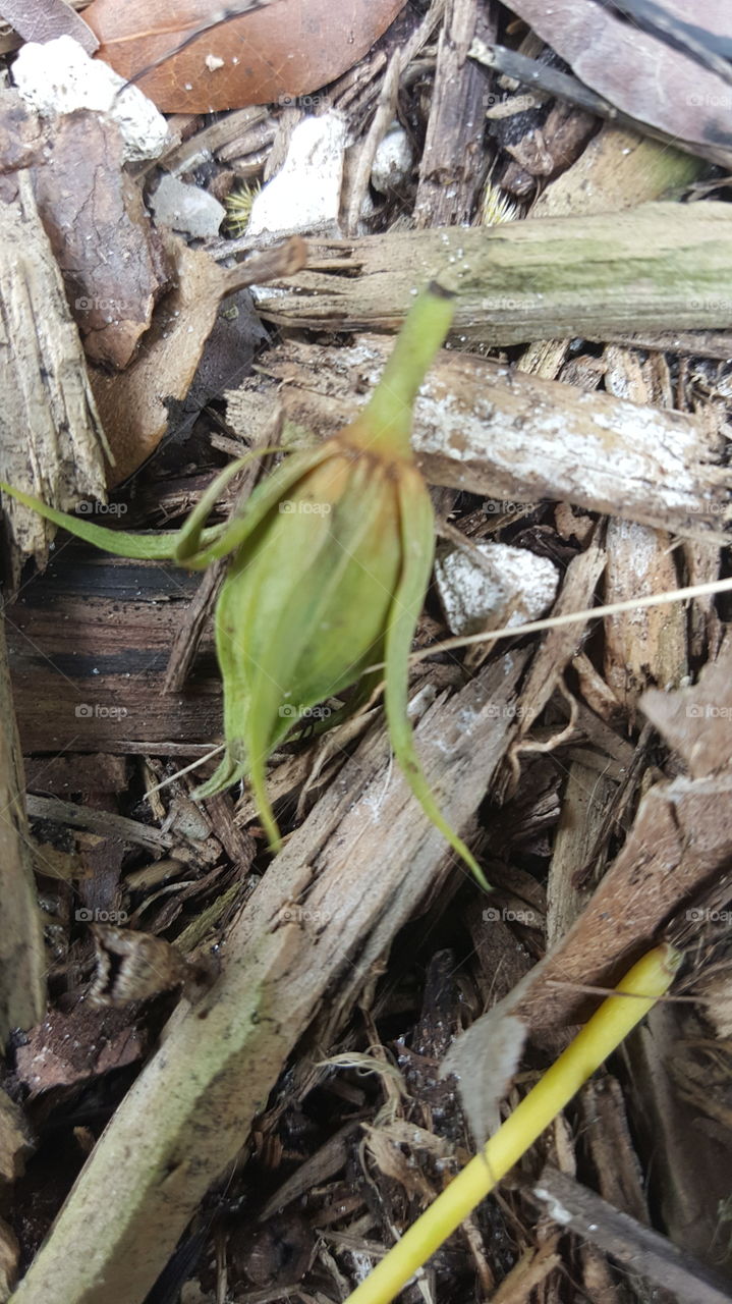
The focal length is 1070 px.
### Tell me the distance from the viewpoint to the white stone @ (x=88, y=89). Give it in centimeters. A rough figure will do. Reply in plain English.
From the viewpoint of this photo, the white stone @ (x=88, y=89) is 15 centimeters away.

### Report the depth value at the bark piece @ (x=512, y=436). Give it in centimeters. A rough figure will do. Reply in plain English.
The bark piece @ (x=512, y=436) is at a depth of 14 centimeters.

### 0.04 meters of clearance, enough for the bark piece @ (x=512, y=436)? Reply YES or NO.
YES.

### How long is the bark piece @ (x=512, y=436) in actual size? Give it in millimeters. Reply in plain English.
The longest visible dimension of the bark piece @ (x=512, y=436) is 63 millimeters.

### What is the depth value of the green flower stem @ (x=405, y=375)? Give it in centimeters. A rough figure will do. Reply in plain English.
The distance from the camera to the green flower stem @ (x=405, y=375) is 11 centimeters.

